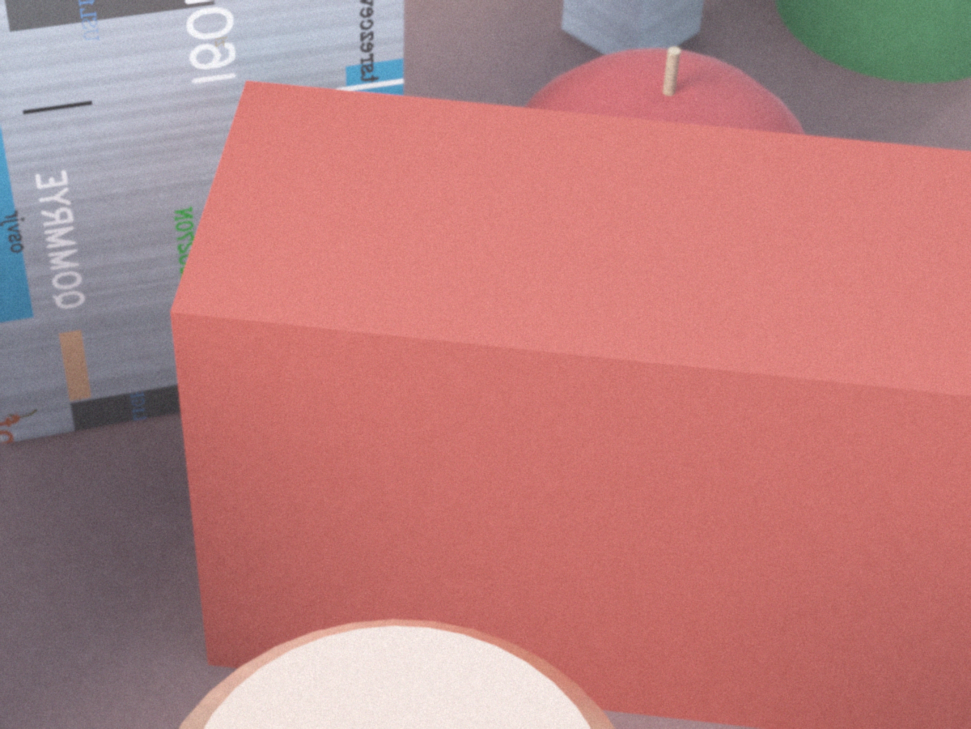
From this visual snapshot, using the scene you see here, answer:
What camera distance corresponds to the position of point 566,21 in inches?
20.72

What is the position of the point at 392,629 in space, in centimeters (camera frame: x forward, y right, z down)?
(22.3, -1.0, 2.9)

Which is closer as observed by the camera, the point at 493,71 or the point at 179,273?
the point at 179,273

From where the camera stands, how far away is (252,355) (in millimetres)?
321

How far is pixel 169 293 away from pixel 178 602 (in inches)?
2.43

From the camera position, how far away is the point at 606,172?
34.4cm

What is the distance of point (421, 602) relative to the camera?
0.361 meters

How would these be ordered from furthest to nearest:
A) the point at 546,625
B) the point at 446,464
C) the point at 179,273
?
the point at 179,273, the point at 546,625, the point at 446,464

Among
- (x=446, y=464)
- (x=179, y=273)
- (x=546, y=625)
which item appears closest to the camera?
(x=446, y=464)

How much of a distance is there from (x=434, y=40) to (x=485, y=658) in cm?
32.7

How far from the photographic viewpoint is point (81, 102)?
0.364m

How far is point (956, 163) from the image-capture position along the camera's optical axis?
0.349 metres

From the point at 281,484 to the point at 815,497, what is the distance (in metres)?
0.090

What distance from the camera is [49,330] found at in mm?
401

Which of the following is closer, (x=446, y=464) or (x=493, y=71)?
(x=446, y=464)

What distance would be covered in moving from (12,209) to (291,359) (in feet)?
0.281

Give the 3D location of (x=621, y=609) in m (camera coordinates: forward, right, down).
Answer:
(0.356, 0.024, 0.043)

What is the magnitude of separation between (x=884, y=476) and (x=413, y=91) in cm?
22.1

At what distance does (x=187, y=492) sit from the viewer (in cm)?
41.2

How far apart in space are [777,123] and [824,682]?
0.115 metres

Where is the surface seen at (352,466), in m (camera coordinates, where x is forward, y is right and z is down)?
(0.337, -0.022, 0.017)

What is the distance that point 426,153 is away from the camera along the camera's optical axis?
0.346 m

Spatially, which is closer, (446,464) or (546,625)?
(446,464)
